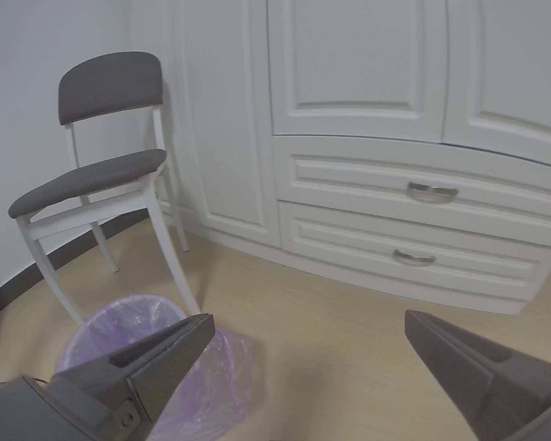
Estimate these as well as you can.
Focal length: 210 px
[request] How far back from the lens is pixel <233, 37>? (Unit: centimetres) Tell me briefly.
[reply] In this image, the depth of pixel <233, 37> is roughly 45.0 centimetres.
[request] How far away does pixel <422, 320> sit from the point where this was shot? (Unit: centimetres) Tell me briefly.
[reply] Along the camera's viewing axis, pixel <422, 320> is 6.9 centimetres out.
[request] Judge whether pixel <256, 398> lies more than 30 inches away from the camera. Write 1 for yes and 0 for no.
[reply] 0
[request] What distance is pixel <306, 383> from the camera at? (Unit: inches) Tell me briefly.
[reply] Relative to the camera, pixel <306, 383> sits at a depth of 15.0 inches.
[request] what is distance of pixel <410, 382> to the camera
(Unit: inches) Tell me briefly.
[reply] Pixel <410, 382> is at a depth of 12.7 inches.
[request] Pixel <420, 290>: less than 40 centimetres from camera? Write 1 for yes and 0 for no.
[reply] 0
